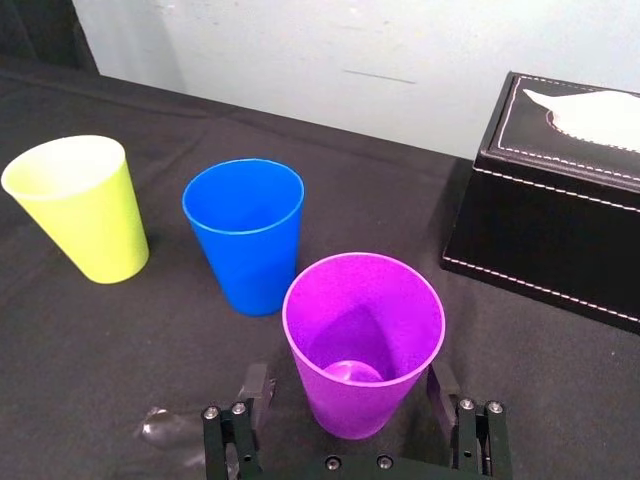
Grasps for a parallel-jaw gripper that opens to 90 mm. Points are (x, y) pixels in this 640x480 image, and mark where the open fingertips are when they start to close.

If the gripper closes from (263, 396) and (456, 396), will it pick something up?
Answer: Yes

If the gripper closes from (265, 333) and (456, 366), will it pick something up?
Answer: Yes

